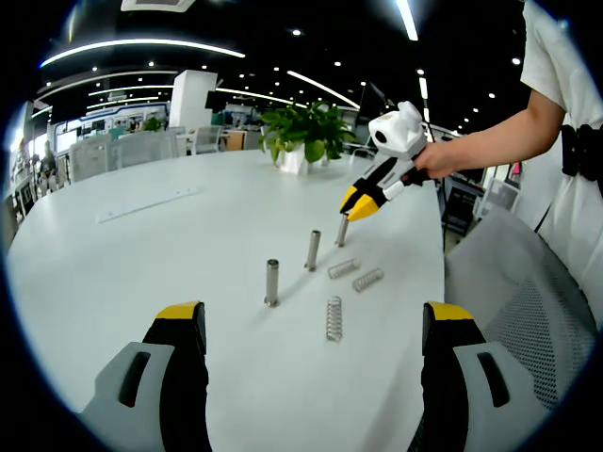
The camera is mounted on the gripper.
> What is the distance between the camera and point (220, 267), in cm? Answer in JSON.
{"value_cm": 24.2}
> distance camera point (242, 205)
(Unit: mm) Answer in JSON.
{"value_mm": 427}
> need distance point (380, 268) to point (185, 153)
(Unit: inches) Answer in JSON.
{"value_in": 117.5}
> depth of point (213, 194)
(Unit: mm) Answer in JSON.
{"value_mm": 460}
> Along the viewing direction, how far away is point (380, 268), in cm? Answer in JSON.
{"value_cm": 28.7}
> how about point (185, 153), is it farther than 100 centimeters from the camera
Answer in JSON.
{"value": true}
